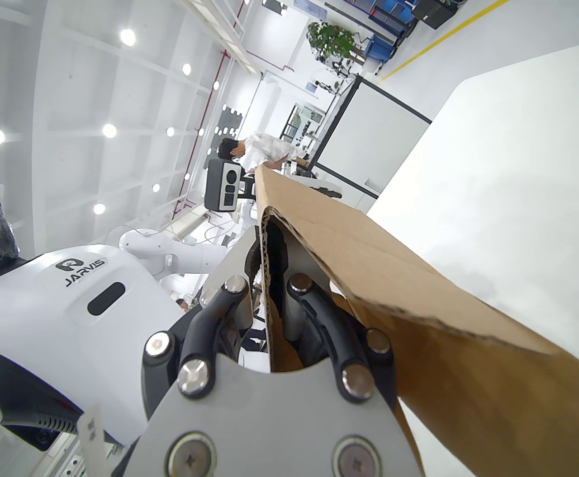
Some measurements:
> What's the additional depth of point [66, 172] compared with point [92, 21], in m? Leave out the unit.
0.72
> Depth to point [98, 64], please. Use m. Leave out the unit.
3.25
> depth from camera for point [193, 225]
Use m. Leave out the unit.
6.69
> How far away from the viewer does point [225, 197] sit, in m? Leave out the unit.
0.28
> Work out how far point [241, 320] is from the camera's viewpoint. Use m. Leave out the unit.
0.09
